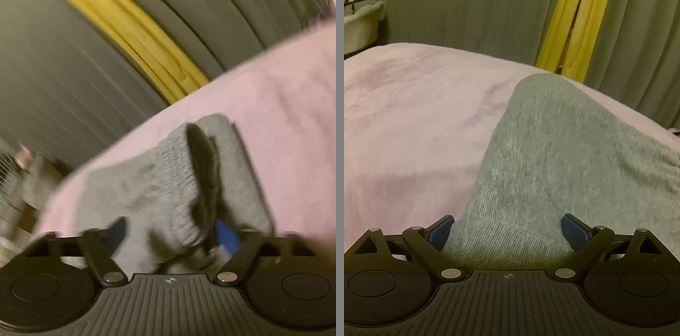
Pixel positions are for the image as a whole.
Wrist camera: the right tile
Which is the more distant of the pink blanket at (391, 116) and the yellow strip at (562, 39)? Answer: yellow strip
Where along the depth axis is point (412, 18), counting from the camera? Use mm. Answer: 925
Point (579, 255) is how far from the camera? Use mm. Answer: 74
